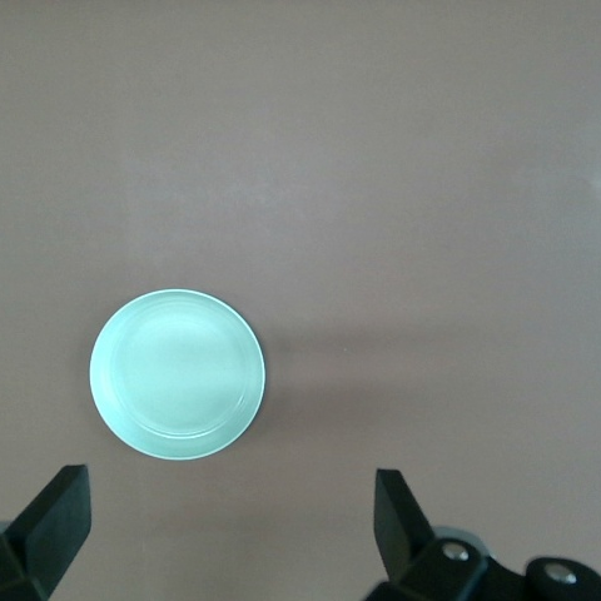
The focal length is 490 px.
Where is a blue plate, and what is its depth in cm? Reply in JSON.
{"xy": [178, 366], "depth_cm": 56.9}
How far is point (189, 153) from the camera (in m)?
0.55
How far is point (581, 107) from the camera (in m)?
0.55
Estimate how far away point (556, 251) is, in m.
0.56
